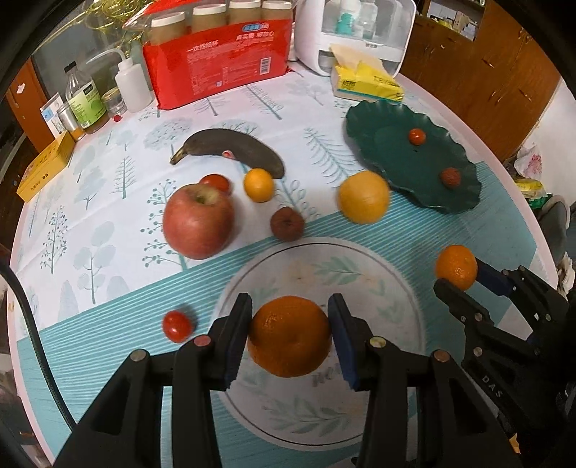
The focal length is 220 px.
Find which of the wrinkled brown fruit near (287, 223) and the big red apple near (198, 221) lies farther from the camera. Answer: wrinkled brown fruit
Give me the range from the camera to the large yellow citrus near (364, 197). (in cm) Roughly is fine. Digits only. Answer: 19
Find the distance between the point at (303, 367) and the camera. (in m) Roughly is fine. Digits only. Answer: 0.09
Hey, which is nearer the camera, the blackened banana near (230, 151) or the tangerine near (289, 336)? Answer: tangerine
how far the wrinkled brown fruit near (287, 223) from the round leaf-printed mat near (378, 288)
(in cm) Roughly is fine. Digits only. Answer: 11
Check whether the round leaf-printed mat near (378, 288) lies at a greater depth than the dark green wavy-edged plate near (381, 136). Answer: no
